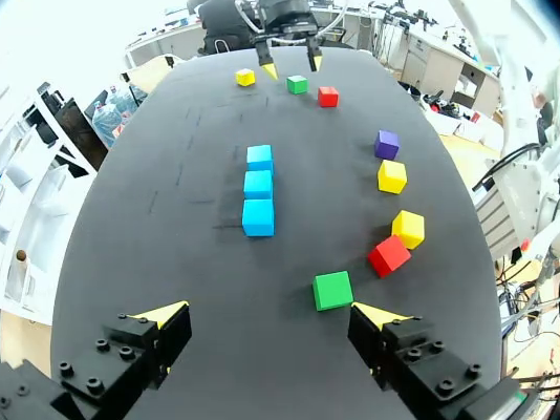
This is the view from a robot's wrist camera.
Q: The point at x=127, y=107 or the point at x=385, y=76: which one is farther away from the camera?
[1] the point at x=127, y=107
[2] the point at x=385, y=76
A: 1
Q: The point at x=155, y=74 — depth?
[1] 2189 mm
[2] 631 mm
[3] 4079 mm
[4] 1175 mm
A: 4
Q: What's the distance to the point at x=267, y=229 from the camera position?
[1] 230 mm
[2] 392 mm
A: 1
